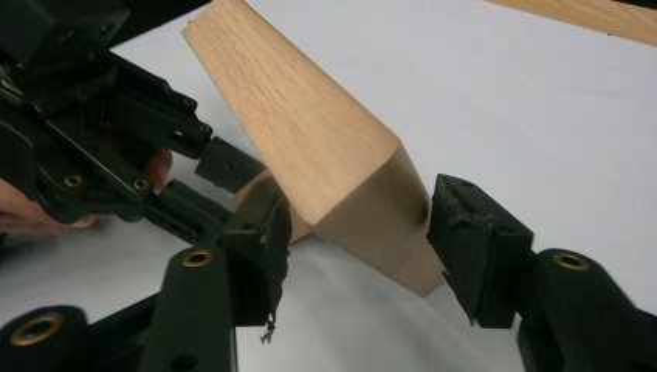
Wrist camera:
Estimate the true distance between the spot at column 589, row 213 and the spot at column 110, row 183.
A. 23.9 cm
B. 38.8 cm
A. 23.9 cm
Estimate the true distance between the spot at column 484, row 261 and the spot at column 45, row 315.
A. 8.2 cm
B. 4.4 cm
A. 8.2 cm
Estimate the true distance between the spot at column 395, row 217 and the spot at column 65, row 110.
A. 14.6 cm
B. 29.8 cm
C. 7.2 cm
A. 14.6 cm
